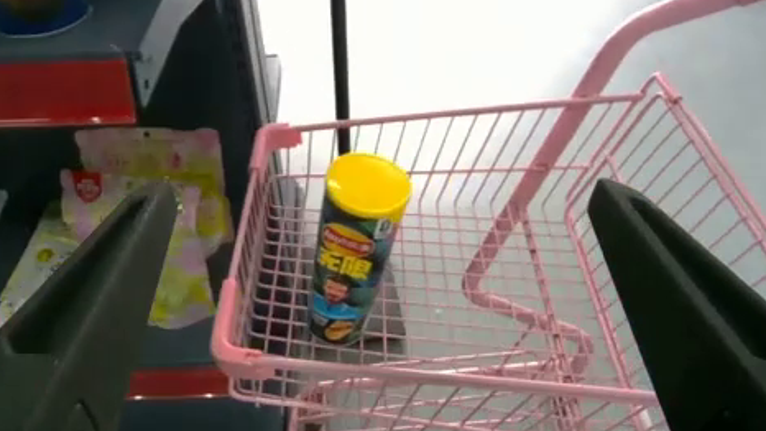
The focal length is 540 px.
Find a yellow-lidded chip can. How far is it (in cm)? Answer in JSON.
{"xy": [367, 183], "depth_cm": 43.2}
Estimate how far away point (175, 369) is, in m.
0.660
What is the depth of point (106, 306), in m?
0.087
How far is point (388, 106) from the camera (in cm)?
196.7
